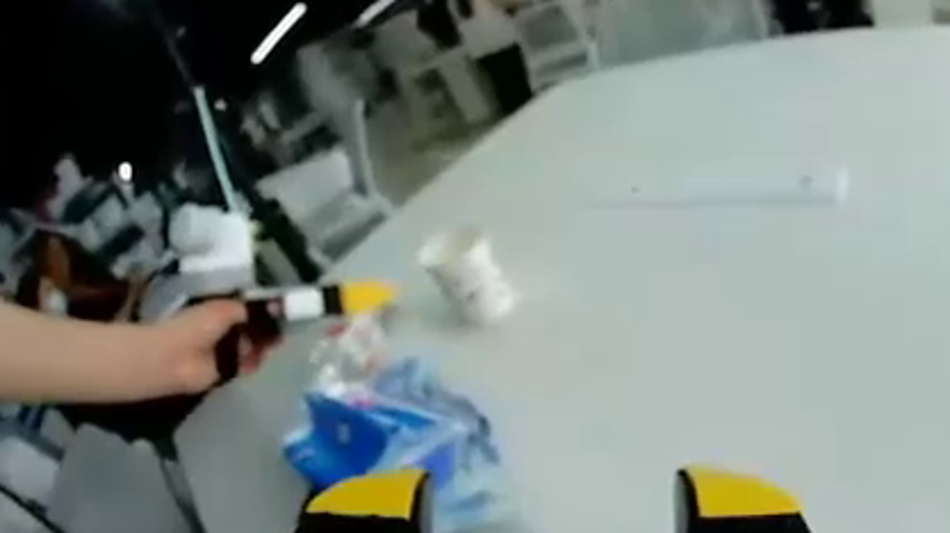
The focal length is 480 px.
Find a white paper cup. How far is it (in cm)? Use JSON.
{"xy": [472, 263], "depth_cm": 42.4}
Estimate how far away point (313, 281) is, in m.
0.905
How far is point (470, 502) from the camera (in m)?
0.264
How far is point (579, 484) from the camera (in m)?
0.274
